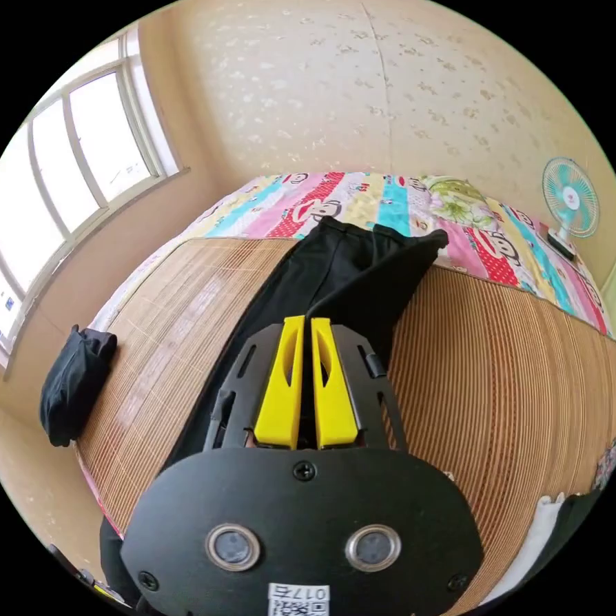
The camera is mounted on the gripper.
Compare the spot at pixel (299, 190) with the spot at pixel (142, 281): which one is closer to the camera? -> spot at pixel (142, 281)
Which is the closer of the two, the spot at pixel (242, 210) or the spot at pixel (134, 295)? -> spot at pixel (134, 295)
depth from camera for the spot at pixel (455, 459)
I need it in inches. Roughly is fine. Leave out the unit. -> 6
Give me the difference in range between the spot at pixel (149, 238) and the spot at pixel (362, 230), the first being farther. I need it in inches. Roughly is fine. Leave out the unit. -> 19
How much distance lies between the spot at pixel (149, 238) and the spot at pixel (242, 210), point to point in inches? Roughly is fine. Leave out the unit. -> 29
